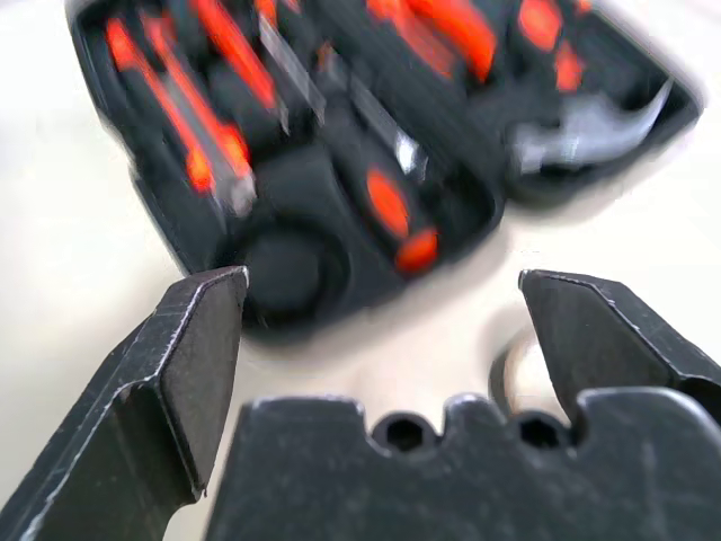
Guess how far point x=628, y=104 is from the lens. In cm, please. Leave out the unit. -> 22.9
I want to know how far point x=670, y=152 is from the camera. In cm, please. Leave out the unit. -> 20.7
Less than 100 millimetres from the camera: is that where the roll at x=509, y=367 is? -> nope
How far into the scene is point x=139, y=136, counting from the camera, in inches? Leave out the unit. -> 8.1
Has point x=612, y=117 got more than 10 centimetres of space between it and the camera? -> yep
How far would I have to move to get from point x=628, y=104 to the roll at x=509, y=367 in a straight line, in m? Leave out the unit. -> 0.160
